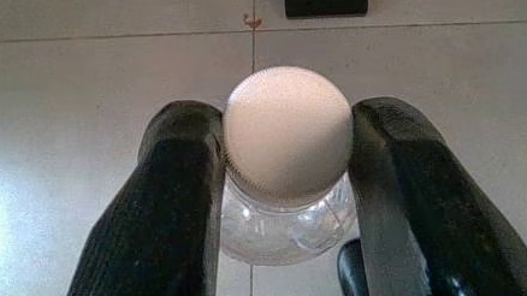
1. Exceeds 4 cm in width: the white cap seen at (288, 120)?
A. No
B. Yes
A
